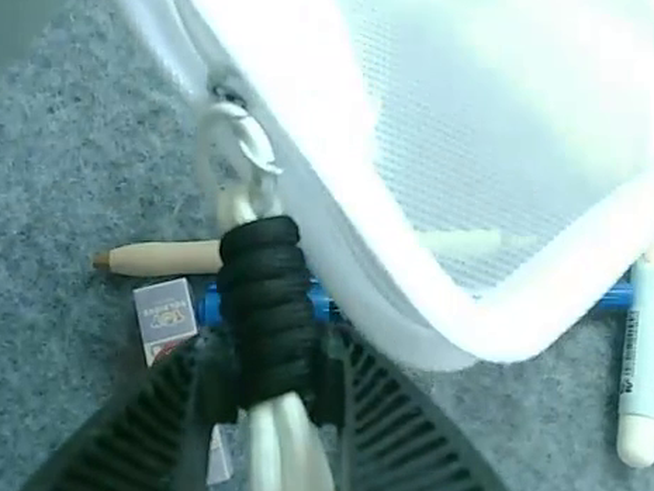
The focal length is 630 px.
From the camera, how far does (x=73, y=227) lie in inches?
8.10

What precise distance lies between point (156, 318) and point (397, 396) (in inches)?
4.07

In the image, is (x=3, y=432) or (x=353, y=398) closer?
(x=353, y=398)

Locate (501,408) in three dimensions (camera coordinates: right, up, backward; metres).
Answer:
(0.056, -0.052, -0.206)

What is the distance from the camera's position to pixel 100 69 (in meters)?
0.219

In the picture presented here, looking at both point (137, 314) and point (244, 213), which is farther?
point (137, 314)

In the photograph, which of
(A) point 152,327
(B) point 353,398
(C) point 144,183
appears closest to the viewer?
(B) point 353,398

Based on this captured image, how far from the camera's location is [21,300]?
199 millimetres

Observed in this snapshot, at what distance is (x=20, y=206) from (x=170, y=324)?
0.222ft

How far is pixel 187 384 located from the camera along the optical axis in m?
0.106

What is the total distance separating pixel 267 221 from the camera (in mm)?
119

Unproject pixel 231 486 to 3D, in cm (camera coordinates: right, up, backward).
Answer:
(-2.9, -7.2, -19.3)

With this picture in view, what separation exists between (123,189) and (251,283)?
0.366ft

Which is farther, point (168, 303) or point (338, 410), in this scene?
point (168, 303)

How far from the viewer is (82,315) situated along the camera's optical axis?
199 mm

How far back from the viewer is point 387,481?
0.286 feet

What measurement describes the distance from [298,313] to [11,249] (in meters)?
0.129

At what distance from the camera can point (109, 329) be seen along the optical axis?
199 mm

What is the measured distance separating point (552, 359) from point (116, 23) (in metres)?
0.190

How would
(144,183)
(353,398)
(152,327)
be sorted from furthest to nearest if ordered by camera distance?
(144,183) > (152,327) > (353,398)

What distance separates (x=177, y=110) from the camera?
0.717 ft

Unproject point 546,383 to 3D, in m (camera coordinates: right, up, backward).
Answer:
(0.071, -0.045, -0.210)
